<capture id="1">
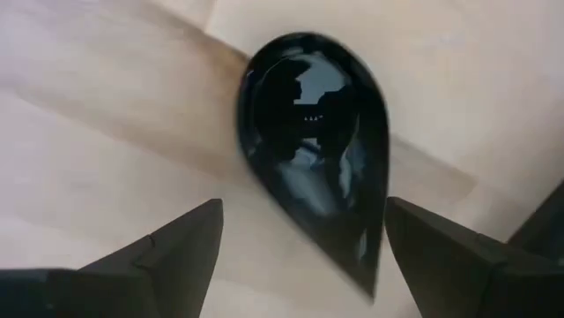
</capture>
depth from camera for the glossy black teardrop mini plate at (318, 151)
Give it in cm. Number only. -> 10.9
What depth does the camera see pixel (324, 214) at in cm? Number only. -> 12.0
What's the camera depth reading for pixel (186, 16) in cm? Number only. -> 8.9
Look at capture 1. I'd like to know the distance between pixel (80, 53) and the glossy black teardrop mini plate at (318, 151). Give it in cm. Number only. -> 8.6
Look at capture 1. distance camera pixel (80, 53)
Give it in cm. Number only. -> 8.9
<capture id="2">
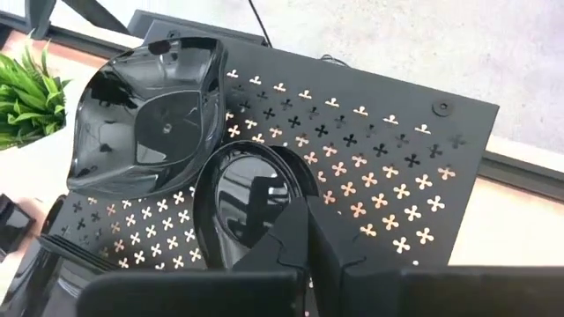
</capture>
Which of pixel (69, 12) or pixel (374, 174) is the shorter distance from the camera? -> pixel (374, 174)
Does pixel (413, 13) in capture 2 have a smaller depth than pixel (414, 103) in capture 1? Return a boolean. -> false
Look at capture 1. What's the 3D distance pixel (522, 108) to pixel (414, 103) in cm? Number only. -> 4.7
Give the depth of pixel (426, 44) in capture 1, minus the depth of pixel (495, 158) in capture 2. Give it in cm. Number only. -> -13.7
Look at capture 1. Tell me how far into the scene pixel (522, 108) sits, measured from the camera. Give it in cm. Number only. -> 11.5
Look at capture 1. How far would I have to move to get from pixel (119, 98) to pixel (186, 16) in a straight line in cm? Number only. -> 3.5
